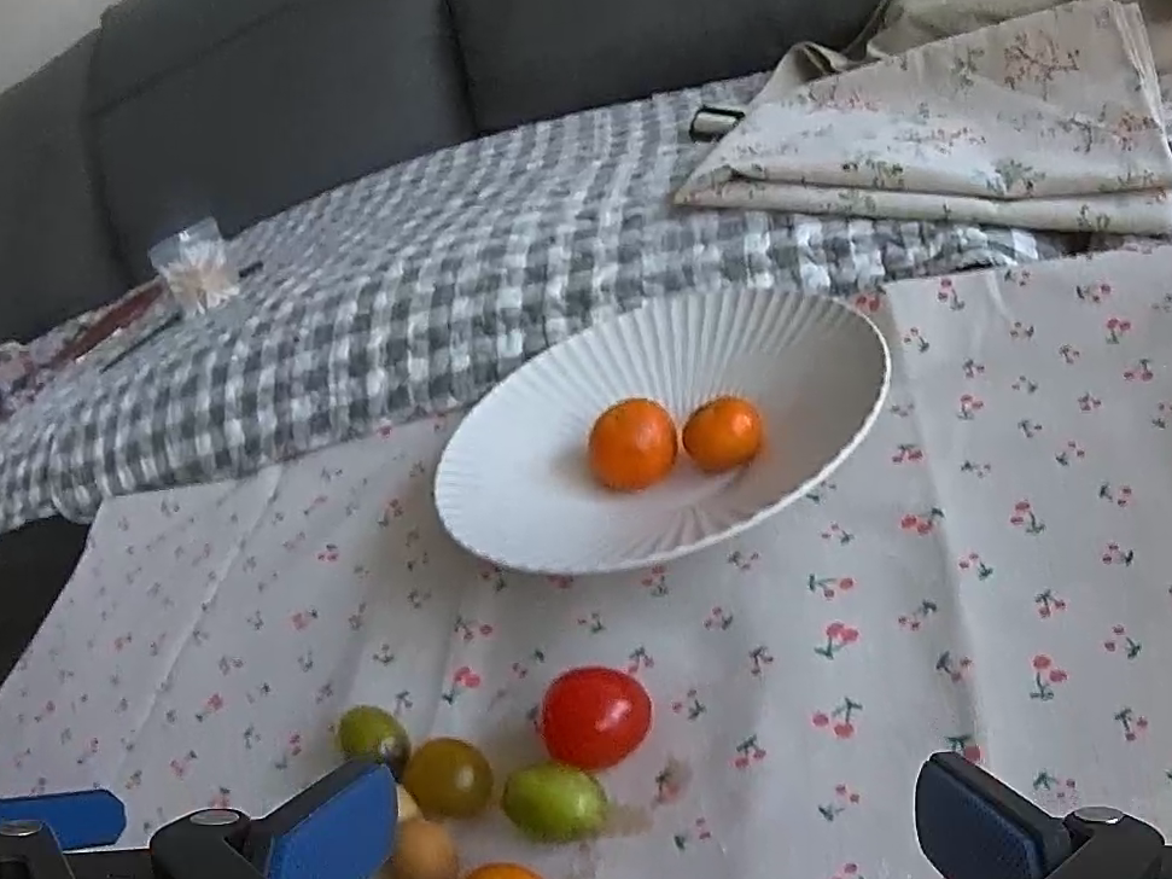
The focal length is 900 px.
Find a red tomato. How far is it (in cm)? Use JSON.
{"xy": [593, 720], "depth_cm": 29.9}
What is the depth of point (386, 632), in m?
0.399
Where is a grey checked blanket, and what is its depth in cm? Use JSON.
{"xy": [404, 290], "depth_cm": 56.9}
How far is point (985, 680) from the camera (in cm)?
28.3
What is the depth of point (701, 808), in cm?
28.0
